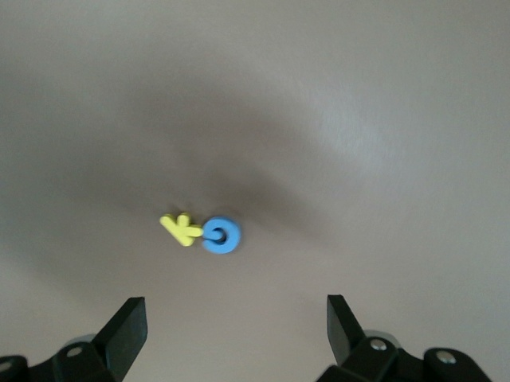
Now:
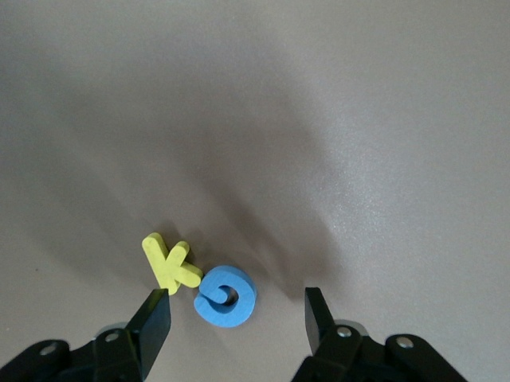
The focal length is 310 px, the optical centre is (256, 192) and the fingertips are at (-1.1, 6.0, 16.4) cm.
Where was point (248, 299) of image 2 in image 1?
[231, 231]
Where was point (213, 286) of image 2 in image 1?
[209, 230]
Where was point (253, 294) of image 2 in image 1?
[233, 227]
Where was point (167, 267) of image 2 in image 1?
[180, 229]
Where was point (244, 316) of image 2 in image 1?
[235, 243]
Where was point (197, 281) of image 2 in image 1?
[200, 231]
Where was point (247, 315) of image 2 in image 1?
[236, 242]
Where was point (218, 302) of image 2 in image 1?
[216, 239]
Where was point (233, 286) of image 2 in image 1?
[221, 226]
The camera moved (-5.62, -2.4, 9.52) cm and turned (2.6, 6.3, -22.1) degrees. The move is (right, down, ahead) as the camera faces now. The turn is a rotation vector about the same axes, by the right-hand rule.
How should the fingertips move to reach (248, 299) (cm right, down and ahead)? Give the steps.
In image 1: (231, 231)
Lens distortion: small
Corrected for the turn = (231, 231) rotated by (-2.6, -6.3, 22.1) degrees = (181, 227)
Parallax in y = 227 - 299 = -72 px
Pixels from centre = 227 - 192 = 35 px
Depth = (focal length * move down - pixels from centre * move ahead) / parallax = (310 * (-2.4) - 35 * 9.52) / (-72) = (-744 - 333.2) / (-72) = -1077.2 / (-72) = 15.0 cm
Right of the camera = (x - centre x) * depth / focal length = (248 - 256) * 15.0 / 310 = -0.4 cm
Down from the camera = (y - centre y) * depth / focal length = (299 - 192) * 15.0 / 310 = 5.2 cm
From the fingertips = (right, down, depth) - fingertips = (-0.4, 5.2, 15.0) - (-1.1, 6.0, 16.4) = (0.7, -0.8, -1.4) cm
If I closed now, would that point be between the fingertips? yes
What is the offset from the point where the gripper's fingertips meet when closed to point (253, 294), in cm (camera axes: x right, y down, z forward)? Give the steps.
In image 1: (233, 227)
Lens distortion: small
Corrected for the turn = (233, 227) rotated by (-2.6, -6.3, 22.1) degrees = (184, 224)
Parallax in y = 224 - 294 = -70 px
Pixels from centre = 224 - 192 = 32 px
Depth = (focal length * move down - pixels from centre * move ahead) / parallax = (310 * (-2.4) - 32 * 9.52) / (-70) = (-744 - 304.64) / (-70) = -1048.64 / (-70) = 15.0 cm
Right of the camera = (x - centre x) * depth / focal length = (253 - 256) * 15.0 / 310 = -0.1 cm
Down from the camera = (y - centre y) * depth / focal length = (294 - 192) * 15.0 / 310 = 4.9 cm
From the fingertips = (right, down, depth) - fingertips = (-0.1, 4.9, 15.0) - (-1.1, 6.0, 16.4) = (1.0, -1.1, -1.4) cm
If I closed now, would that point be between the fingertips? maybe
